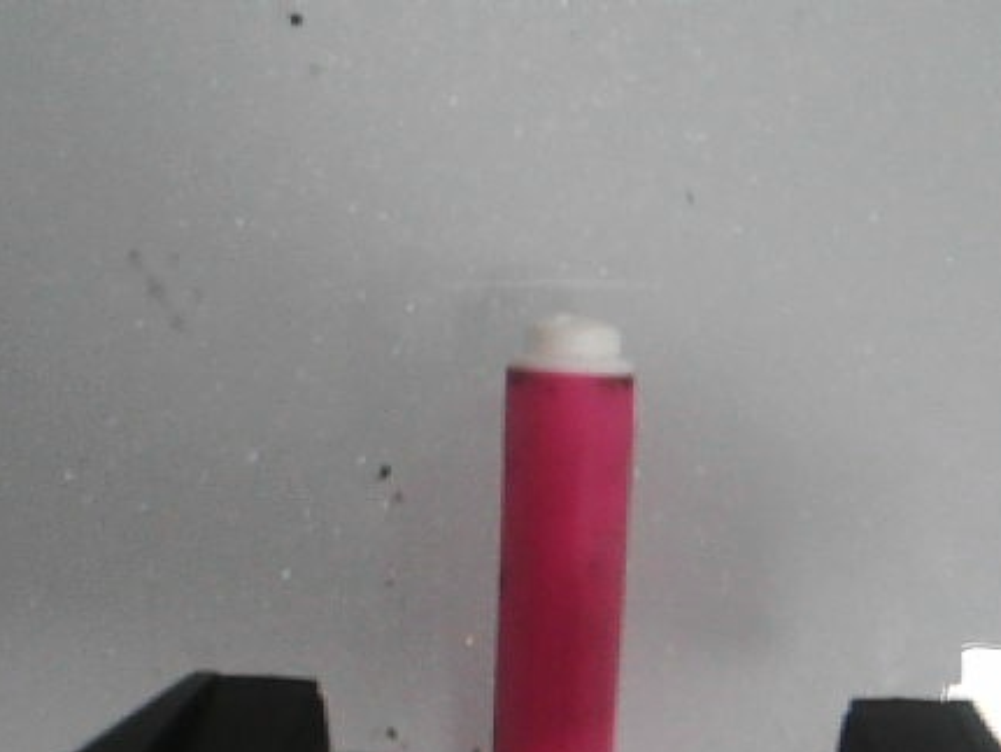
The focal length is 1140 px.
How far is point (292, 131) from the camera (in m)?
0.145
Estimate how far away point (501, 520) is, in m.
0.143
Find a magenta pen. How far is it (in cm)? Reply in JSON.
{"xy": [571, 394], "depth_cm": 13.4}
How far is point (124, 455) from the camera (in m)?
0.150
